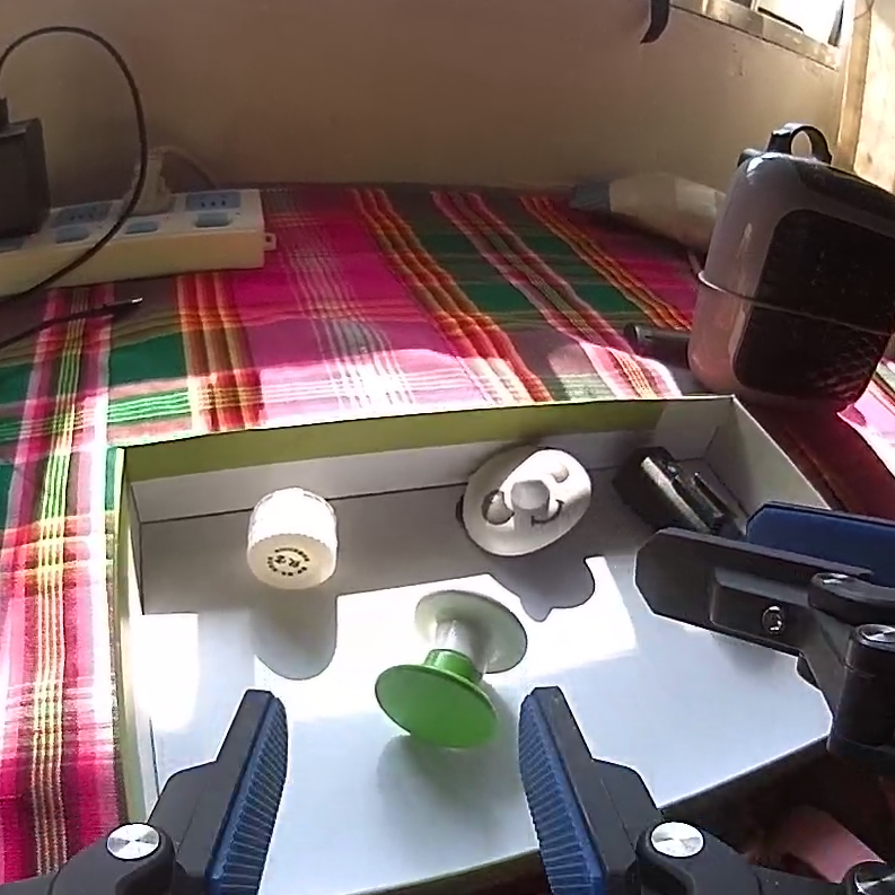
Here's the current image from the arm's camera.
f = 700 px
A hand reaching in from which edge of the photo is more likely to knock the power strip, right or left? Left
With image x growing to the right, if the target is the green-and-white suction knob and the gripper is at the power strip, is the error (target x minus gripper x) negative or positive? Positive
